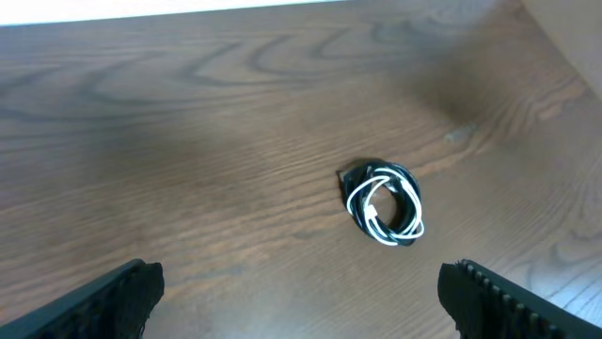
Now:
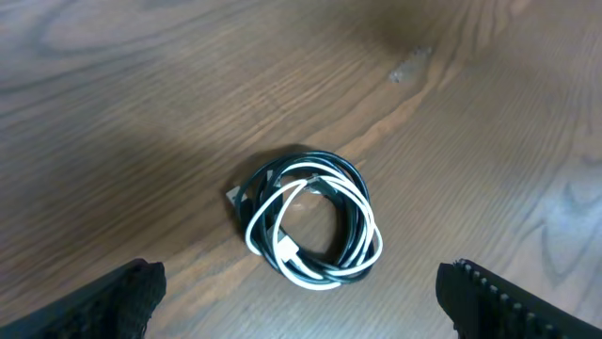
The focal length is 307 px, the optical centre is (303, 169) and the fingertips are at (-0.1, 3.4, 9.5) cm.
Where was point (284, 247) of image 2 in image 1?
[370, 210]
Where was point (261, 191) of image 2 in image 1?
[362, 176]
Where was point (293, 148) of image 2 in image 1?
[379, 160]
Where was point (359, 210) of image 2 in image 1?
[414, 206]
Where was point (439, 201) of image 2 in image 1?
[462, 222]
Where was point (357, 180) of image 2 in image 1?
[416, 189]
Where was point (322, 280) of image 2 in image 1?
[386, 238]
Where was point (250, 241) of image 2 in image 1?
[349, 202]
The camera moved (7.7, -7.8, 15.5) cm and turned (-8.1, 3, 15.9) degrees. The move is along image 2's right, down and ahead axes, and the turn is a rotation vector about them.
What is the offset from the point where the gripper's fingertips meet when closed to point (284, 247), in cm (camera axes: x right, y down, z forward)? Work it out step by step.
Same point in image 1: (370, 210)
Lens distortion: small
Corrected for the turn = (370, 210) rotated by (8.1, -3, -15.9) degrees = (356, 149)
Parallax in y = 149 - 247 = -98 px
Pixels from centre = 149 - 169 = -20 px
Depth = (focal length * move down - pixels from centre * move ahead) / parallax = (307 * (-7.8) - (-20) * 15.5) / (-98) = (-2394.6 - (-310)) / (-98) = -2084.6 / (-98) = 21.3 cm
Right of the camera = (x - centre x) * depth / focal length = (284 - 303) * 21.3 / 307 = -1.3 cm
Down from the camera = (y - centre y) * depth / focal length = (247 - 169) * 21.3 / 307 = 5.4 cm
From the fingertips = (right, down, depth) - fingertips = (-1.3, 5.4, 21.3) - (-0.1, 3.4, 9.5) = (-1.2, 2.0, 11.8) cm
Between the fingers? no
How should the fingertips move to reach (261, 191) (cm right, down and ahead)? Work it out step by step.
Same point in image 1: (362, 176)
Lens distortion: small
Corrected for the turn = (362, 176) rotated by (8.1, -3, -15.9) degrees = (340, 119)
Parallax in x = 340 - 261 = 79 px
Pixels from centre = 340 - 303 = 37 px
Depth = (focal length * move right - pixels from centre * move ahead) / parallax = (307 * 7.7 - 37 * 15.5) / 79 = (2363.9 - 573.5) / 79 = 1790.4 / 79 = 22.7 cm
Right of the camera = (x - centre x) * depth / focal length = (261 - 303) * 22.7 / 307 = -3.1 cm
Down from the camera = (y - centre y) * depth / focal length = (191 - 169) * 22.7 / 307 = 1.6 cm
From the fingertips = (right, down, depth) - fingertips = (-3.1, 1.6, 22.7) - (-0.1, 3.4, 9.5) = (-3.0, -1.8, 13.2) cm
Between the fingers? no
